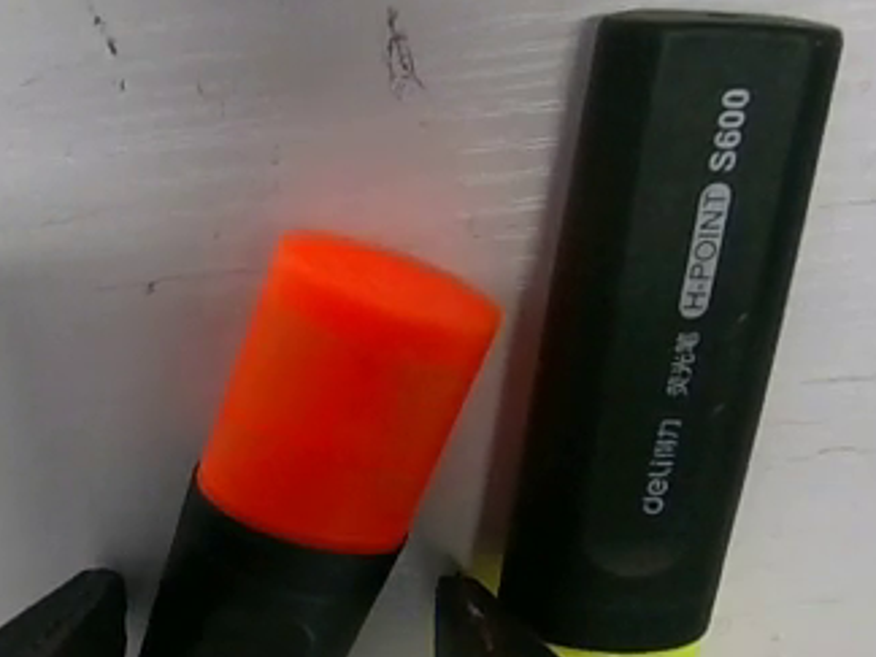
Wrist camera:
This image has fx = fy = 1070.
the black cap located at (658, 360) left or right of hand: right
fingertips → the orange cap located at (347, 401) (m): 0.043
